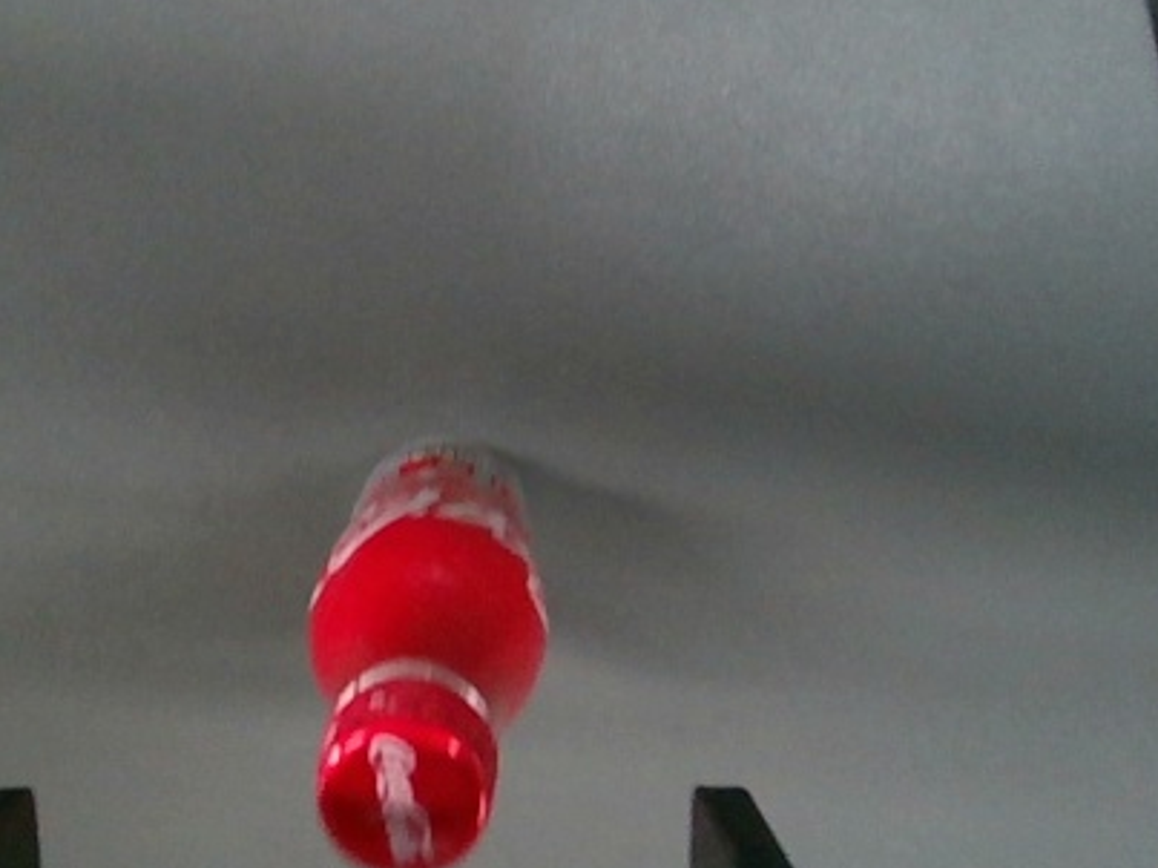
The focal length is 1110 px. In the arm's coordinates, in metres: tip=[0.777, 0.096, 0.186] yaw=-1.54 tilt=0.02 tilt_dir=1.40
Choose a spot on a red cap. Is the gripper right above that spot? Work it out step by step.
Red cap: at (412, 751)
Spot straight below the gripper: (359, 766)
Gap right in the picture ≈ 0.008 m
Gap up in the picture ≈ 0.002 m
Picture right, in the arm's axes = (cos(yaw), sin(yaw)) = (cos(-1.54), sin(-1.54)) = (0.031, -1.000)
Picture up, in the arm's axes = (-sin(yaw), cos(yaw)) = (1.000, 0.031)
Move = gap right × picture right + gap up × picture up = 0.008 × (0.031, -1.000) + 0.002 × (1.000, 0.031) = (0.002, -0.008) m
Target = tip + move = (0.777, 0.096) + (0.002, -0.008) = (0.779, 0.088) m
Length of the move = √(0.002² + (-0.008)²) = 0.008 m
Lined up (within 0.02 m)? 0.008 < 0.02, so yes
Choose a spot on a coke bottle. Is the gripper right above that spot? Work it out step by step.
Coke bottle: at (429, 622)
Spot straight below the gripper: (359, 766)
Gap right in the picture ≈ 0.010 m
Gap up in the picture ≈ 0.011 m
Picture right, in the arm's axes = (cos(yaw), sin(yaw)) = (cos(-1.54), sin(-1.54)) = (0.031, -1.000)
Picture up, in the arm's axes = (-sin(yaw), cos(yaw)) = (1.000, 0.031)
Move = gap right × picture right + gap up × picture up = 0.010 × (0.031, -1.000) + 0.011 × (1.000, 0.031) = (0.011, -0.010) m
Target = tip + move = (0.777, 0.096) + (0.011, -0.010) = (0.788, 0.086) m
Length of the move = √(0.011² + (-0.010)²) = 0.015 m
Lined up (within 0.02 m)? 0.015 < 0.02, so yes
